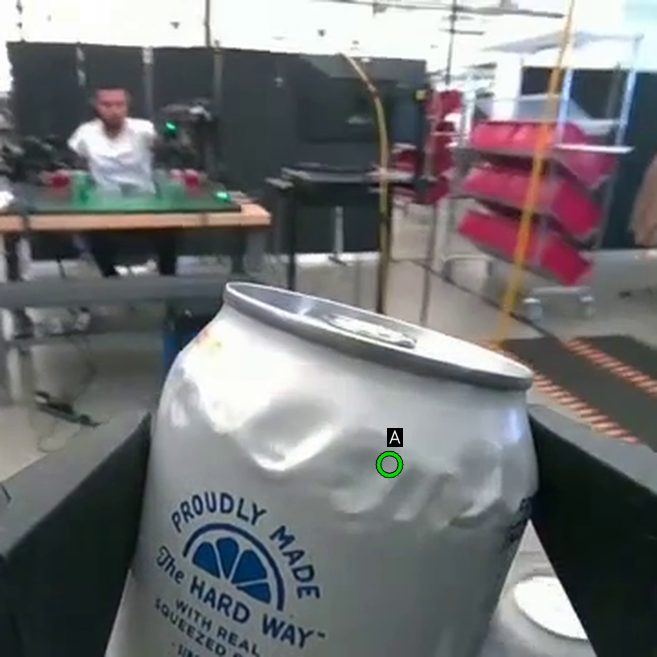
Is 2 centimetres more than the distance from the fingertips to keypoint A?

No

